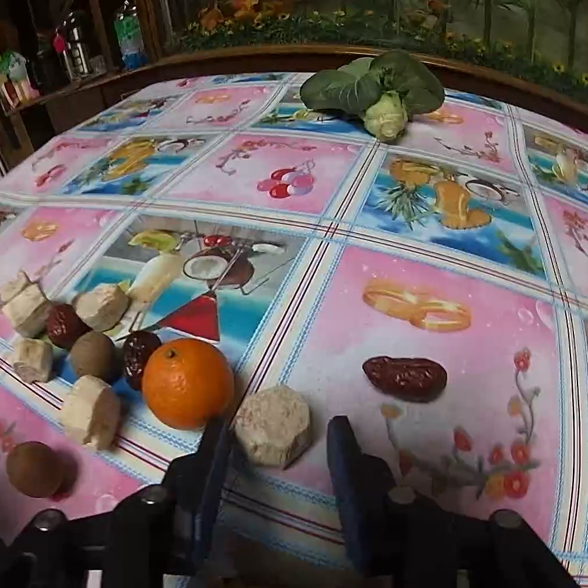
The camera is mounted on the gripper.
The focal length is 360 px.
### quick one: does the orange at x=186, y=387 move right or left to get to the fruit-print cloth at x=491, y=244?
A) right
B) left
A) right

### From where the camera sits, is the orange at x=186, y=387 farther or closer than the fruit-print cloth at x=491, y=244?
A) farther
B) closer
B) closer

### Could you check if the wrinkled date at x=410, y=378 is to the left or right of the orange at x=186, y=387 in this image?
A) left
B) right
B) right

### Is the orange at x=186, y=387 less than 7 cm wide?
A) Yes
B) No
A) Yes

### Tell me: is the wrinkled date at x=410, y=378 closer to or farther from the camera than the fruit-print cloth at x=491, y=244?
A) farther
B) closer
B) closer

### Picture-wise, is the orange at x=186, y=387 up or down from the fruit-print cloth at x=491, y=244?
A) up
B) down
B) down

